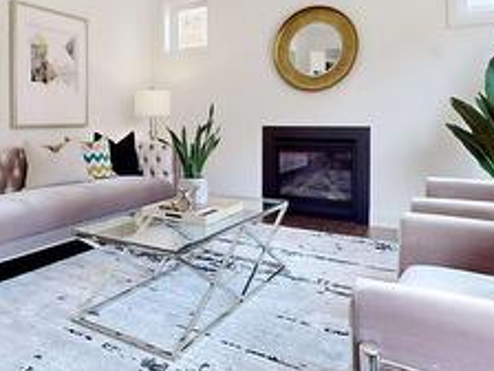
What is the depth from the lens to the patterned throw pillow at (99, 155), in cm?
355.5
